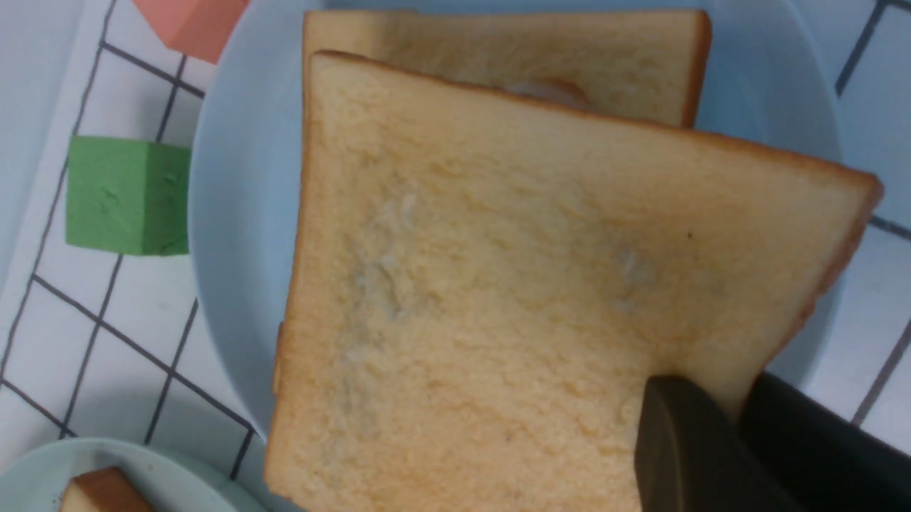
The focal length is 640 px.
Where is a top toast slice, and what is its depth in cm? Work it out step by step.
Position in the image: (498, 284)
Edge pixels: (294, 261), (848, 261)
Span in pixels = 848 - 294 = 554 px
Real span ≈ 9.9 cm
Depth = focal length · real span / span in pixels = 640 · 9.9 / 554 = 11.4 cm
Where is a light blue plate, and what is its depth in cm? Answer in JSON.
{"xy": [235, 213], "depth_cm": 22.1}
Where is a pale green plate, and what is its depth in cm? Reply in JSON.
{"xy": [199, 484], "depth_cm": 23.0}
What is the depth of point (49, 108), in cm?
27.1
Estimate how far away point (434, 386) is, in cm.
12.4
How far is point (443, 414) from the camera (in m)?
0.124
